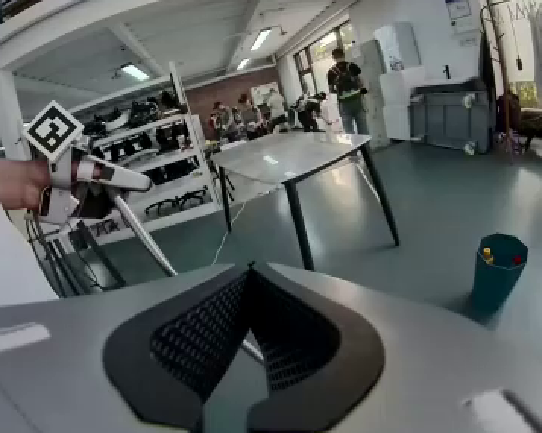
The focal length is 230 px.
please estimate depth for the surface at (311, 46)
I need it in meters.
From the viewpoint of this photo, the surface at (311, 46) is 3.856 m away.
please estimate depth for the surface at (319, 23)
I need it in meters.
From the viewpoint of this photo, the surface at (319, 23) is 3.603 m away.
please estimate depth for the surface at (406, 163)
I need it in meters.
From the viewpoint of this photo, the surface at (406, 163) is 2.378 m away.
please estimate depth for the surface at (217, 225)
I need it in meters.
From the viewpoint of this photo, the surface at (217, 225) is 2.286 m away.
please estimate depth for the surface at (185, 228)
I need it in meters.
From the viewpoint of this photo, the surface at (185, 228) is 2.405 m away.
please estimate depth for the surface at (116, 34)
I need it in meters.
From the viewpoint of this photo, the surface at (116, 34) is 1.849 m away.
